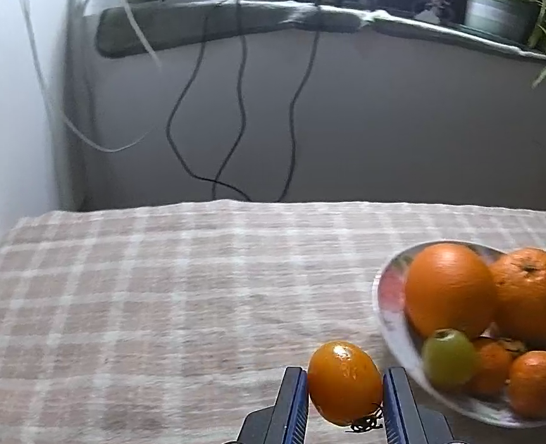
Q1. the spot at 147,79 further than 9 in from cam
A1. Yes.

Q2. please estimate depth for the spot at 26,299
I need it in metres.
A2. 0.279 m.

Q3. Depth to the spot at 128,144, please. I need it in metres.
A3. 0.627 m.

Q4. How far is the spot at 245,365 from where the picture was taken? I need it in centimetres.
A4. 24.1 cm.

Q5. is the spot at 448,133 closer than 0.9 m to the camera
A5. Yes.

